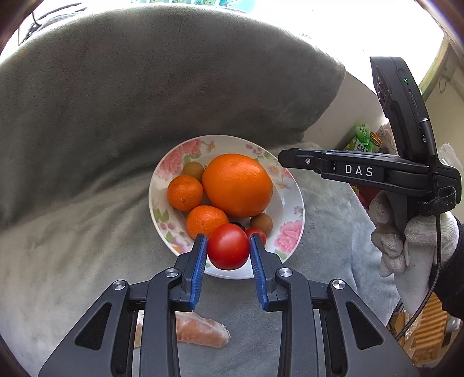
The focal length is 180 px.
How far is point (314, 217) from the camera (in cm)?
24.3
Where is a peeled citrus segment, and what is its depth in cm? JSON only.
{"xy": [202, 333], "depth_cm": 11.8}
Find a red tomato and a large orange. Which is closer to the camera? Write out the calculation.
Red tomato: at (228, 246), depth ≈ 10.6 cm
Large orange: at (238, 185), depth ≈ 16.5 cm
Depths: 10.6 < 16.5
Closer: red tomato
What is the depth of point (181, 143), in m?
0.206
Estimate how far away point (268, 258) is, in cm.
9.1
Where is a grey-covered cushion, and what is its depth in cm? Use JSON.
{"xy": [173, 86], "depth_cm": 15.1}
